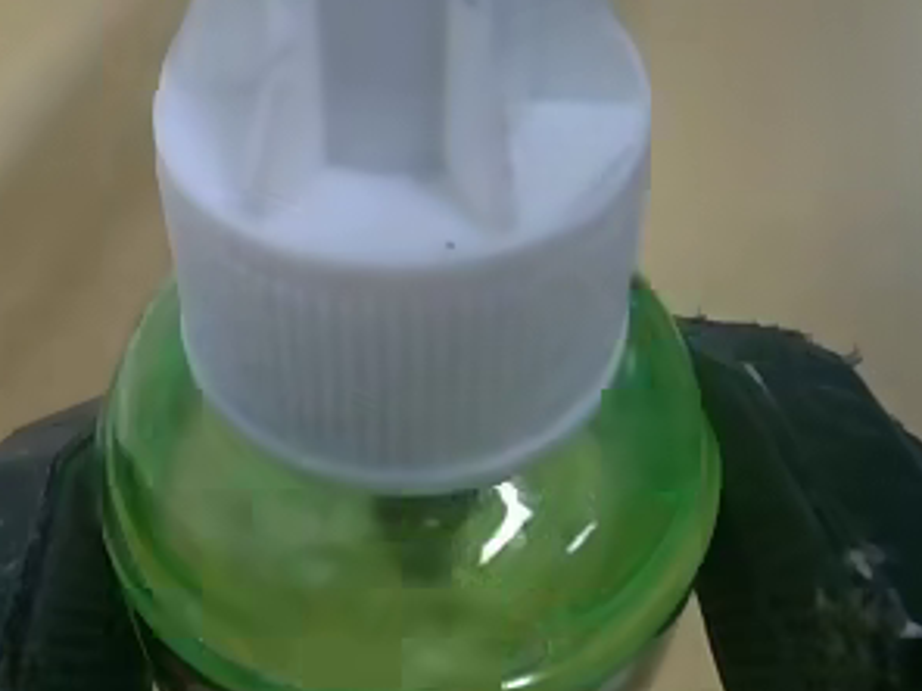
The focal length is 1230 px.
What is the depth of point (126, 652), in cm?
8.1
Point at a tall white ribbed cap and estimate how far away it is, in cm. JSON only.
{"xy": [403, 104], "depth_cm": 6.1}
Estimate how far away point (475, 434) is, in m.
0.065
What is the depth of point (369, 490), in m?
0.068
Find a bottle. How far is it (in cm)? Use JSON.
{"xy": [409, 455], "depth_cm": 6.6}
